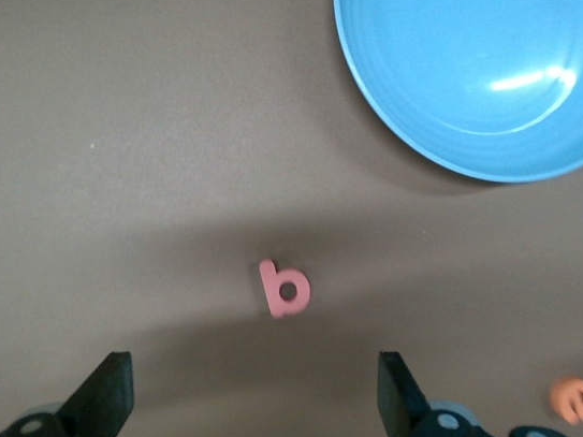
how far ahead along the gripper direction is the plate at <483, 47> 9.5 cm.
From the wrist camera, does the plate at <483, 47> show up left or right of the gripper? Right.
